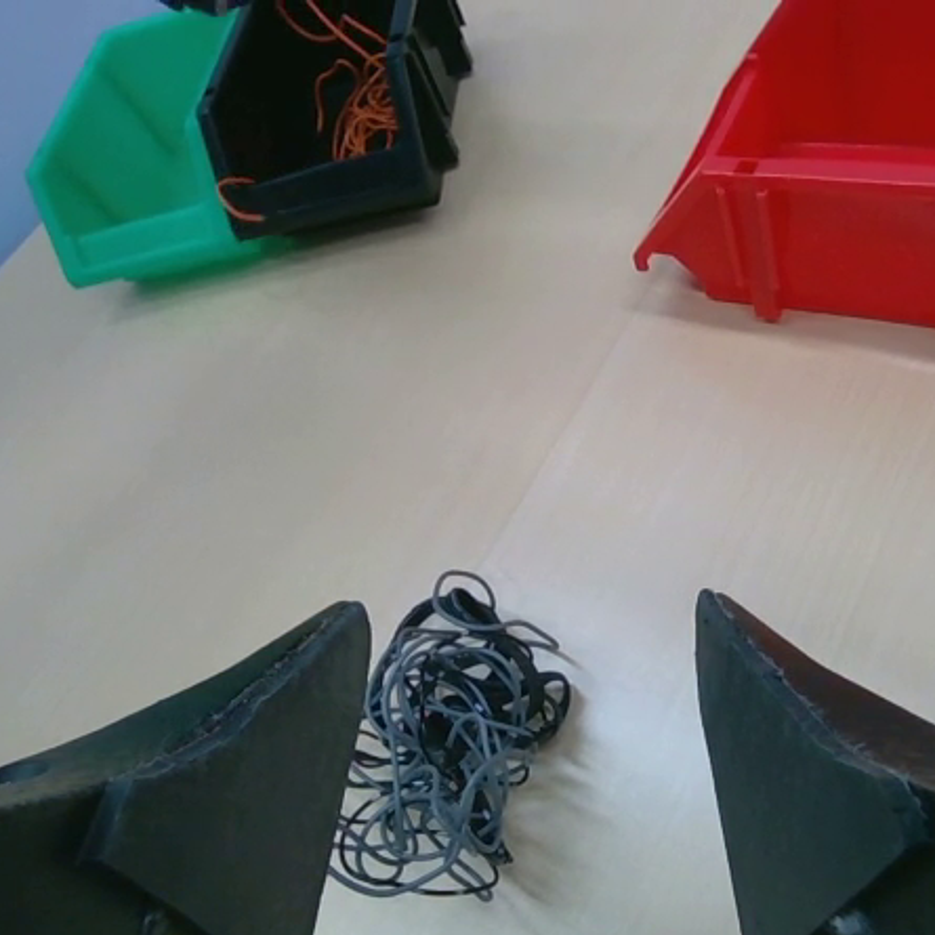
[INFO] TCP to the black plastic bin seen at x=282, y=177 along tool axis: 335 mm
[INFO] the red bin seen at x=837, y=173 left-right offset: 97 mm to the right
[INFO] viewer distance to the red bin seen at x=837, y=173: 271 mm
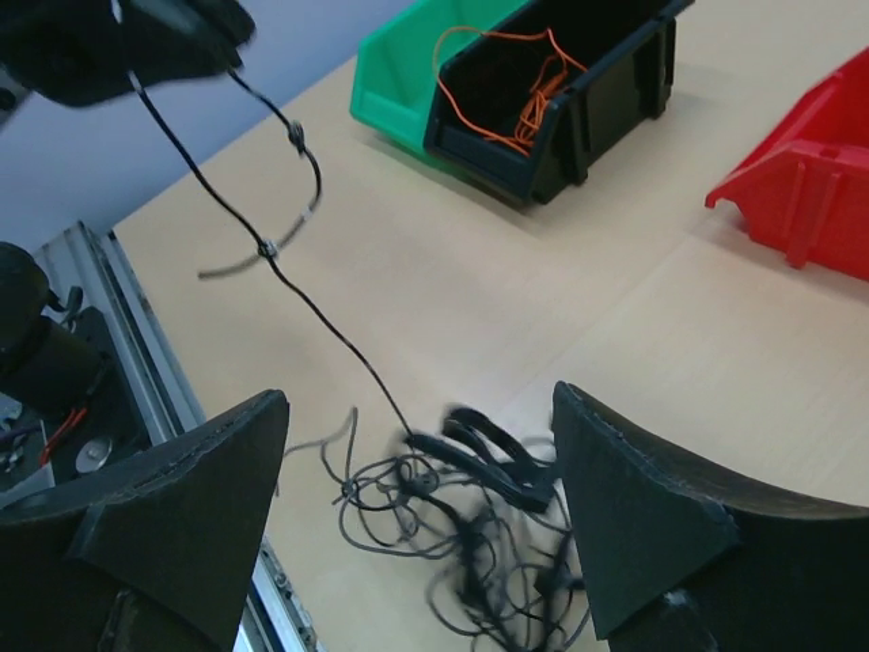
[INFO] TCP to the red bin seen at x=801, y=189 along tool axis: 141 mm
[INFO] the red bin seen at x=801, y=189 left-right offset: 188 mm to the right
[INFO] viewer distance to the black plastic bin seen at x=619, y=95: 376 mm
